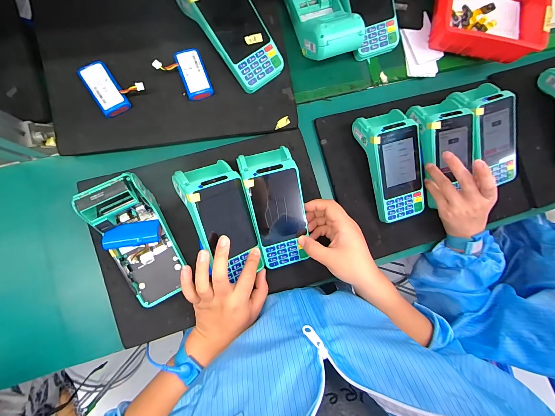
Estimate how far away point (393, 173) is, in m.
0.384
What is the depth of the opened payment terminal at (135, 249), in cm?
34.7
